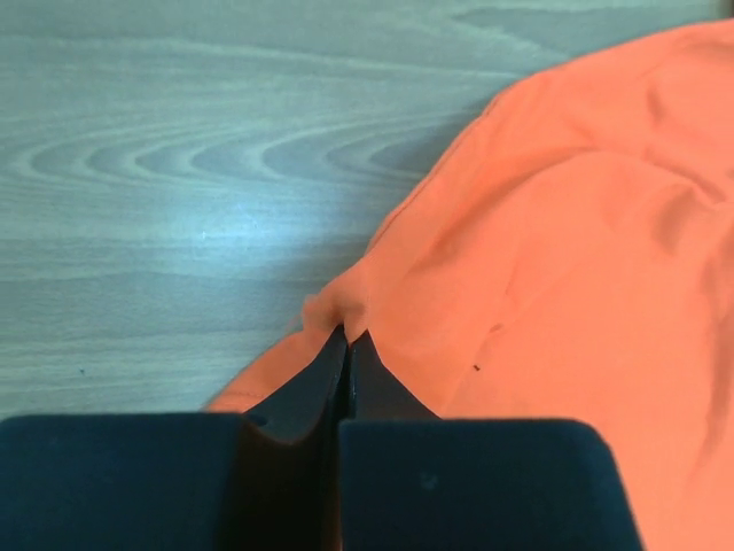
Can you tell how far point (401, 142) is from the camera?
1. 24.0cm
2. 36.9cm
3. 15.7cm
4. 56.6cm
1
Estimate the camera's range to point (615, 145).
1. 38.5cm
2. 25.3cm
3. 58.8cm
4. 16.6cm
2
depth check: point (6, 287) beyond point (699, 226)?
1. No
2. Yes
1
If I drew a straight line from point (699, 226) to point (662, 96), how long would it be?
1. 7.8cm
2. 4.3cm
1
What's the depth to point (54, 289)?
1. 45.1cm
2. 11.1cm
3. 90.9cm
4. 22.4cm
4
I'd like the distance from the camera to point (662, 96).
1. 51.0cm
2. 25.3cm
2
Guess how far point (290, 309) is from the lens.
1. 7.0cm
2. 12.9cm
3. 23.9cm
3
